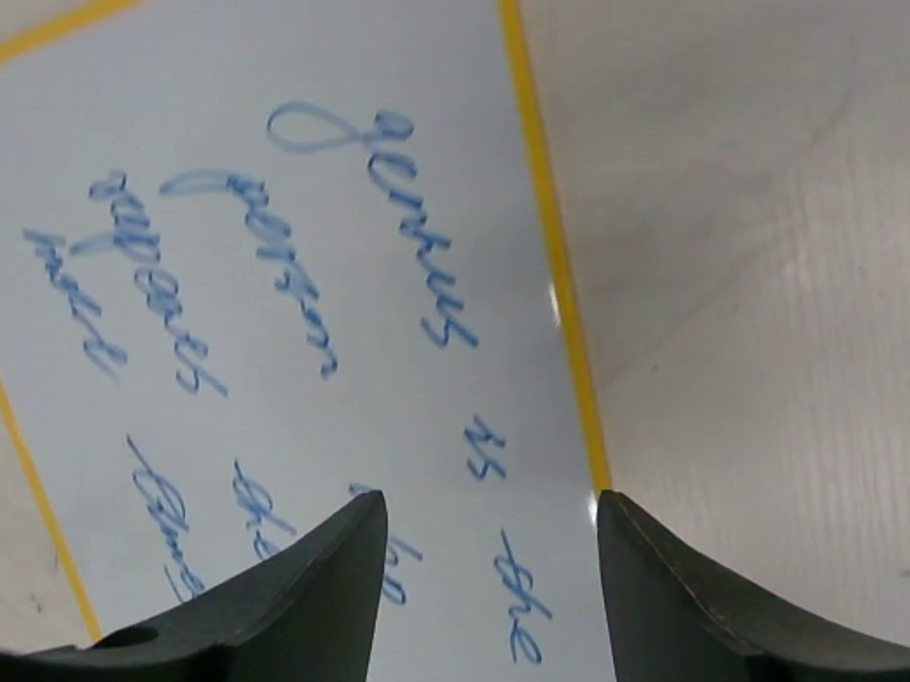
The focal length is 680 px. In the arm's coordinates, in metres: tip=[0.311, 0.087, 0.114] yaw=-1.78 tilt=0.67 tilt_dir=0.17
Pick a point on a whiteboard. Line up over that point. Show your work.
Whiteboard: at (245, 261)
Where the gripper would land: (571, 404)
Error right in the picture ≈ -0.129 m
Error up in the picture ≈ 0.049 m
Picture right, in the arm's axes = (cos(yaw), sin(yaw)) = (cos(-1.78), sin(-1.78)) = (-0.208, -0.978)
Picture up, in the arm's axes = (-sin(yaw), cos(yaw)) = (0.978, -0.208)
Move = error right × picture right + error up × picture up = -0.129 × (-0.208, -0.978) + 0.049 × (0.978, -0.208) = (0.075, 0.116) m
Goal = tip + move = (0.311, 0.087) + (0.075, 0.116) = (0.386, 0.203) m
Distance to move = √(0.075² + 0.116²) = 0.138 m
Lined up before the move (within 0.02 m)? 0.138 ≥ 0.02, so no
